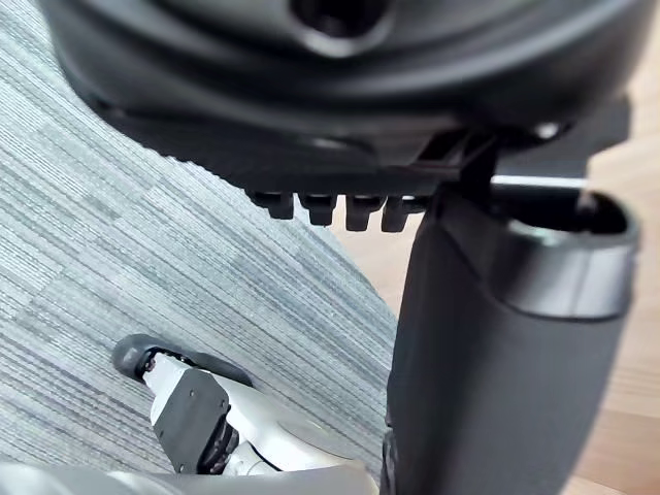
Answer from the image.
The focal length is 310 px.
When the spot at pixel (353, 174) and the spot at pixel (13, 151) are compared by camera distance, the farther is the spot at pixel (13, 151).
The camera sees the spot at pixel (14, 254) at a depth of 39.5 centimeters.
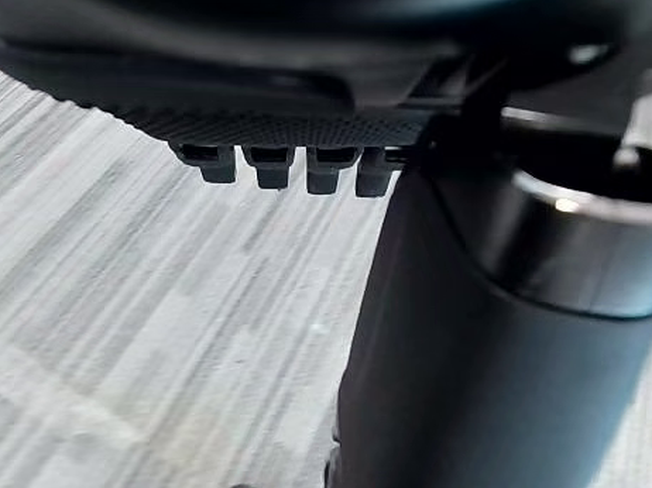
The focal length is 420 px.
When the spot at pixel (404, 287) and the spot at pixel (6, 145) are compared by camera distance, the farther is the spot at pixel (6, 145).
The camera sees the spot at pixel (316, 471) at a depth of 60.9 centimeters.
